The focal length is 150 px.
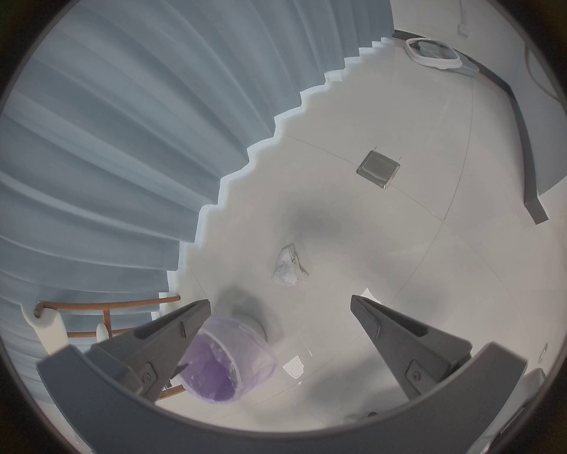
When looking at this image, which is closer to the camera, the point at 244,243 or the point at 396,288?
the point at 396,288

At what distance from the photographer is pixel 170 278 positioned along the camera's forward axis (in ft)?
2.35

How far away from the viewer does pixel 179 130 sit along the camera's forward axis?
0.39 meters

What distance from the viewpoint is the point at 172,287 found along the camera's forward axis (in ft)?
2.31

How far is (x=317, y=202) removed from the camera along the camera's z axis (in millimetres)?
510

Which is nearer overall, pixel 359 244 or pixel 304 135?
pixel 359 244

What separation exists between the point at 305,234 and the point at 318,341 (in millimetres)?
350

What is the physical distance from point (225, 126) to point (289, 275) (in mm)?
571

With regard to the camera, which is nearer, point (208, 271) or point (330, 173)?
point (330, 173)

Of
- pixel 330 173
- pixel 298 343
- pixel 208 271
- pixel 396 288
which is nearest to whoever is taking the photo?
pixel 396 288

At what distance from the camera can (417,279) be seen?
336 mm

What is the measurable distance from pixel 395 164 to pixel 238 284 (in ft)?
2.37

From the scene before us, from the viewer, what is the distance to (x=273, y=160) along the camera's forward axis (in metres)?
0.63

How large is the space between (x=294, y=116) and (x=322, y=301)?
795mm

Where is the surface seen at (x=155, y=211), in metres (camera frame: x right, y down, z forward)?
(-0.498, -0.063, 0.488)

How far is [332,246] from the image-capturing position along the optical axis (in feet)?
1.51

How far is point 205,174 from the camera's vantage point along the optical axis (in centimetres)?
59.6

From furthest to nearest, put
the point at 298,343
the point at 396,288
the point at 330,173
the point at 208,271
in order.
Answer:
the point at 208,271
the point at 330,173
the point at 298,343
the point at 396,288

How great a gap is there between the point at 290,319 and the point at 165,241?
2.190ft

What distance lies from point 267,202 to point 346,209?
0.959 feet

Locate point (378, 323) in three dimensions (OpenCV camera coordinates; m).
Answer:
(0.049, 0.049, 0.061)

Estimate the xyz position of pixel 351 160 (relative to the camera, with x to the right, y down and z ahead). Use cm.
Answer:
(24.8, -24.0, 49.4)

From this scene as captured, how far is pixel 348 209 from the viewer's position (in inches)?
18.31
